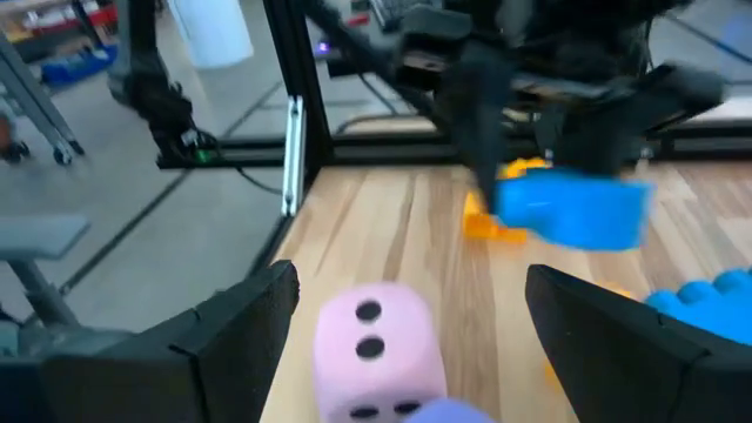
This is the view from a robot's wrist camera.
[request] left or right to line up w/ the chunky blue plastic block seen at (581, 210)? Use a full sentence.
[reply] The chunky blue plastic block seen at (581, 210) lies to the gripper's right.
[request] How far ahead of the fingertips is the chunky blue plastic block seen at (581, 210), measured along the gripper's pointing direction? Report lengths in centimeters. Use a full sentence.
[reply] Along the tool axis, the chunky blue plastic block seen at (581, 210) sits beyond the tool tip by 7.8 centimetres.
